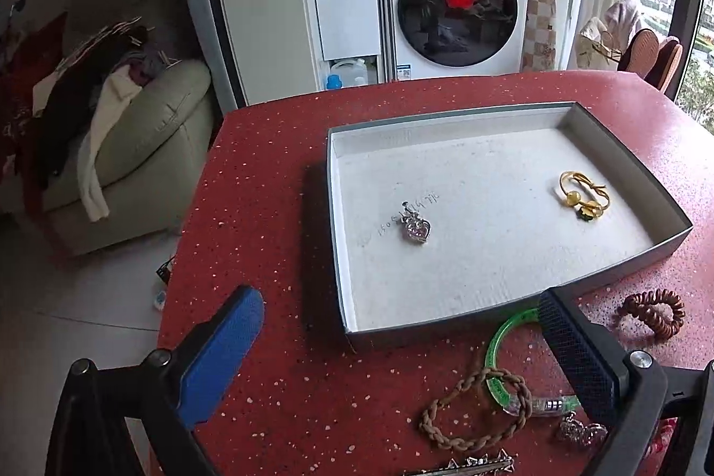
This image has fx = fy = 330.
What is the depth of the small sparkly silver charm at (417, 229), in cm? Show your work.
Real span: about 2.9 cm
Edges: (401, 214), (427, 239)
Span in the image = sqrt((427 - 401)^2 + (239 - 214)^2) = 36 px
Distance = focal length * real span / span in the image = 330 * 2.9 / 36 = 26.6 cm
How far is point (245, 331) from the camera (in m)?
0.09
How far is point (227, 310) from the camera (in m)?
0.09
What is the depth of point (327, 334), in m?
0.20
